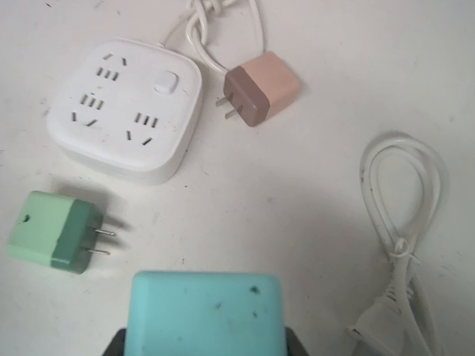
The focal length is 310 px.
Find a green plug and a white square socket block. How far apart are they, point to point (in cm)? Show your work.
Green plug: pixel (59, 222), depth ≈ 19.4 cm
White square socket block: pixel (121, 121), depth ≈ 21.9 cm
Offset across the image ≈ 6.9 cm
Depth offset = 21.9 − 19.4 = 2.5 cm
Straight-line distance = √(offset across the image² + depth offset²) = √(6.9² + 2.5²) = 7.3 cm
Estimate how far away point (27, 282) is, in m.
0.205
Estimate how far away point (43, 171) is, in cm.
23.6
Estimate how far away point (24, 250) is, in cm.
18.8
